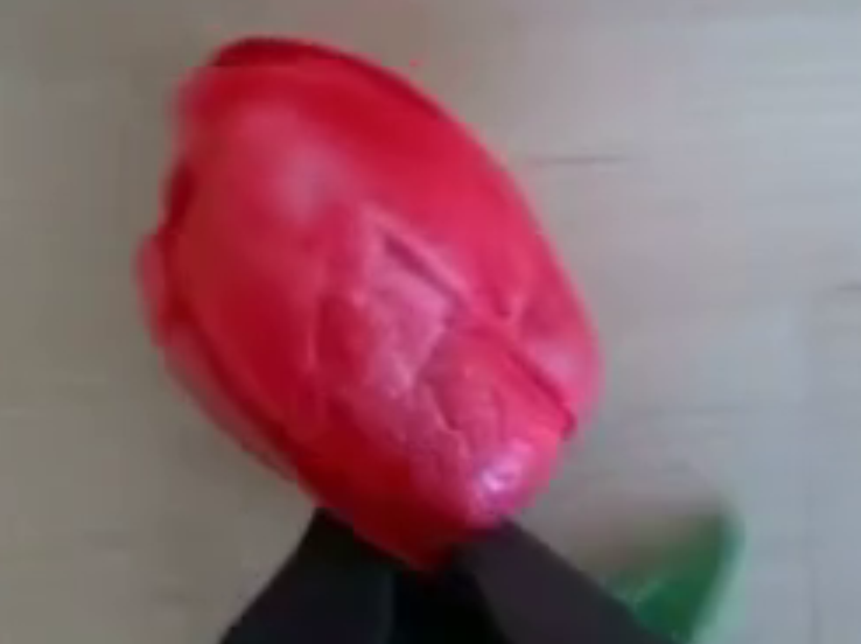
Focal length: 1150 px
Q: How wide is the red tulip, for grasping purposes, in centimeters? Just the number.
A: 4.3
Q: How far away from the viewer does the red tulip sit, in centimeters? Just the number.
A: 9.5
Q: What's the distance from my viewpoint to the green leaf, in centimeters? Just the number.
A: 12.5
